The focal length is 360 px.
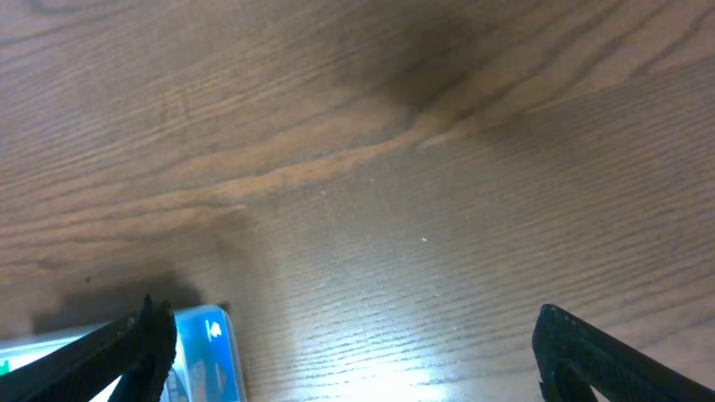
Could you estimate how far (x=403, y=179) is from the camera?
258mm

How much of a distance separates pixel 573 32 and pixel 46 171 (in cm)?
43.8

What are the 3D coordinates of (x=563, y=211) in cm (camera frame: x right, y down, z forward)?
(13.7, 0.8, 23.6)

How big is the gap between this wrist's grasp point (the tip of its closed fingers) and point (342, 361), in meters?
0.188

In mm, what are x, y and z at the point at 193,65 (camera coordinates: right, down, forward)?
(-131, -110, 294)

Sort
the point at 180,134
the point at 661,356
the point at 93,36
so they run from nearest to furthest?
the point at 661,356
the point at 180,134
the point at 93,36

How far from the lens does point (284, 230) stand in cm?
27.5

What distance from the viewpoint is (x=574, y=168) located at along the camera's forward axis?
23.5 cm

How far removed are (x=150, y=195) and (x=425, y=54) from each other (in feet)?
0.805

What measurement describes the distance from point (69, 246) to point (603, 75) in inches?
17.21

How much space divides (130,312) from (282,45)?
0.827ft

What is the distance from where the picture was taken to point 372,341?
25.9 cm

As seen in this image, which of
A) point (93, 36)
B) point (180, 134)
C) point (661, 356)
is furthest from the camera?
point (93, 36)

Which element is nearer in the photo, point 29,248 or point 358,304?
point 358,304

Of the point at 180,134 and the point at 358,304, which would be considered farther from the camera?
the point at 180,134

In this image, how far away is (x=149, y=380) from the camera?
0.274ft

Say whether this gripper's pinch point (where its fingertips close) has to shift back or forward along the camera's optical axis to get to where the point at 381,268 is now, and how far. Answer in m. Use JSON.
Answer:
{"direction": "forward", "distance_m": 0.164}

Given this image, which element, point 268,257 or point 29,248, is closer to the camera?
point 268,257

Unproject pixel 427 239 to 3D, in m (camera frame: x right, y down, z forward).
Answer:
(0.051, 0.028, 0.253)

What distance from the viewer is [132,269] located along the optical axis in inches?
11.87

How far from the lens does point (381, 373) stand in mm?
257

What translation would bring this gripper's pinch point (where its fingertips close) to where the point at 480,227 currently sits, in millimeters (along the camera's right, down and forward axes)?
(86, -16, 152)

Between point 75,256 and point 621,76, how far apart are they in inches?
17.45

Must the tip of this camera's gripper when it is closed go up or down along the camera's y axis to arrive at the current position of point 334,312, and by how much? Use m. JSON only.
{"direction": "down", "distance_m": 0.048}

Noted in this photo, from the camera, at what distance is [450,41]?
25.4 centimetres

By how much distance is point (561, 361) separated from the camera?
3.31 inches

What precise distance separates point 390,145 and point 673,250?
19.0 cm
